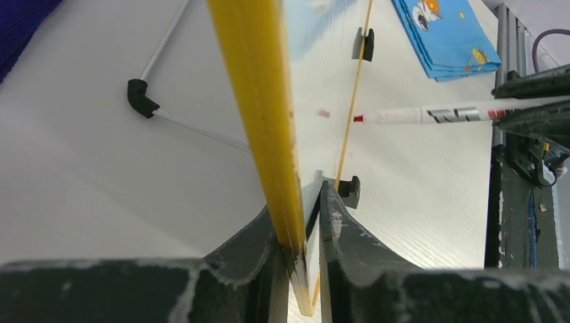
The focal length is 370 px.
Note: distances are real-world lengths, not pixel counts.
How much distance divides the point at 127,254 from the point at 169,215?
0.100ft

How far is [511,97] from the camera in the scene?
0.573 ft

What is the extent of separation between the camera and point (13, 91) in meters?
0.199

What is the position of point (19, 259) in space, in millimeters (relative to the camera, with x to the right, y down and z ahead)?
(-123, 45, 178)

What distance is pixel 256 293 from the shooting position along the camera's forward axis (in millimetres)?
52

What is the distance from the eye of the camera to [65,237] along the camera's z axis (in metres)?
0.189

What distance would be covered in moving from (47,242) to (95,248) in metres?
0.021

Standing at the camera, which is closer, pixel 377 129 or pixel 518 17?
pixel 377 129

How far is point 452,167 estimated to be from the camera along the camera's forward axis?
0.385 meters

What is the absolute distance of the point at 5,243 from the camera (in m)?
0.177

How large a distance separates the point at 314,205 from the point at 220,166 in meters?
0.134

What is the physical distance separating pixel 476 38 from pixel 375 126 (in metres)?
0.297

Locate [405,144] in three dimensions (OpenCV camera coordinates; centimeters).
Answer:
(12.0, -1.7, 35.5)

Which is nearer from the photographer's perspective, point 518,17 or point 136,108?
point 136,108

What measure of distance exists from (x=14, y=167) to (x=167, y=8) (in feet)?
0.480

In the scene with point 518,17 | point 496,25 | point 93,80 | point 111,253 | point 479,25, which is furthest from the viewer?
point 518,17

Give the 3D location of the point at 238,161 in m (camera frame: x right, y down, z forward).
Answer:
(-0.032, 0.000, 0.254)

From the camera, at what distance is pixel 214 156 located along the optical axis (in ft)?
0.806

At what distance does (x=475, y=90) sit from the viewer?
47.8 cm

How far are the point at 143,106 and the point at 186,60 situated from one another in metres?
0.052

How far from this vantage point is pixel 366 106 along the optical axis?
34.4cm

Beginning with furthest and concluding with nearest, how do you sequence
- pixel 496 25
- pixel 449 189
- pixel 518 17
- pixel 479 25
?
pixel 518 17, pixel 496 25, pixel 479 25, pixel 449 189

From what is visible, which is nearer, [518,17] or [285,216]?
[285,216]
